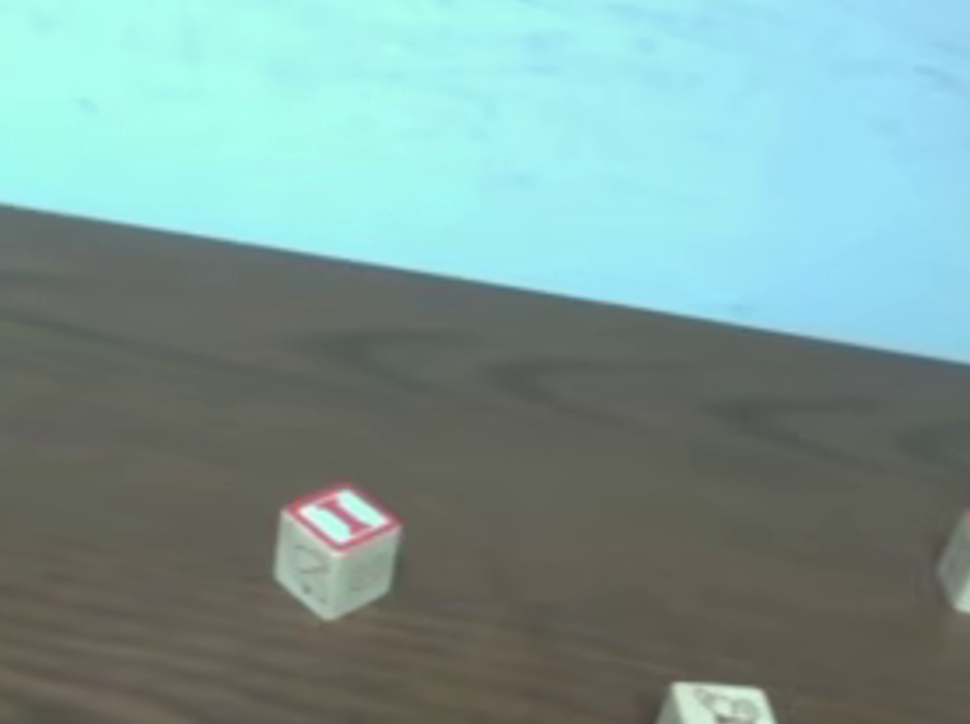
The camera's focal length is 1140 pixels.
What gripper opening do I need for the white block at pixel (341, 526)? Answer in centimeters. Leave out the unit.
4.0
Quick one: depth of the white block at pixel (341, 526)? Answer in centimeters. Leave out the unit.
37.9
